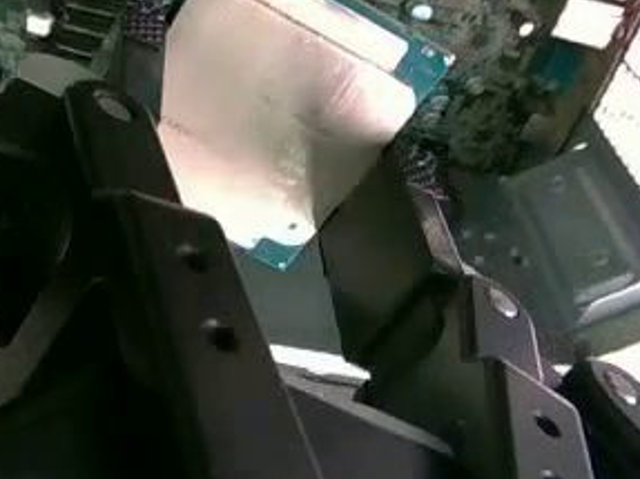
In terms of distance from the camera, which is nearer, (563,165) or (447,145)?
(563,165)

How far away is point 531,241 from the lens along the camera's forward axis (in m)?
0.343

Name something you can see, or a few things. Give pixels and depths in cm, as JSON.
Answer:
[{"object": "cpu", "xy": [286, 94], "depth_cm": 14.2}]

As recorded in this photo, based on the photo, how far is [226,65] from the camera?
13.9cm

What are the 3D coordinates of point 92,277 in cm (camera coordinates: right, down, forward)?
(-2.3, 0.4, 8.7)

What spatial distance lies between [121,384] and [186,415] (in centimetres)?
1.2

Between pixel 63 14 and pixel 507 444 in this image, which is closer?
pixel 507 444

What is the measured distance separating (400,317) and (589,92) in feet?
0.861

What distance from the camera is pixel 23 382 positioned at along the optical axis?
9.3 cm

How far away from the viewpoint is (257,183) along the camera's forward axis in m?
0.151

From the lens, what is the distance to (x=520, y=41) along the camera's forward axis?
38.4 centimetres

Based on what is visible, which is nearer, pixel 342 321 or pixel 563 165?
pixel 342 321

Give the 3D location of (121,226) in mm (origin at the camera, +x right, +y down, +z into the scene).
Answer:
(-19, -1, 85)

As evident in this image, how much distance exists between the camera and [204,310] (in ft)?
0.263

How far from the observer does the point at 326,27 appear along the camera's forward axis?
0.460 ft

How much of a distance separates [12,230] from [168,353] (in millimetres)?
41

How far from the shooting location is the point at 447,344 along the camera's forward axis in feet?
0.386

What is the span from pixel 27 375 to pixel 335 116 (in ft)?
0.232
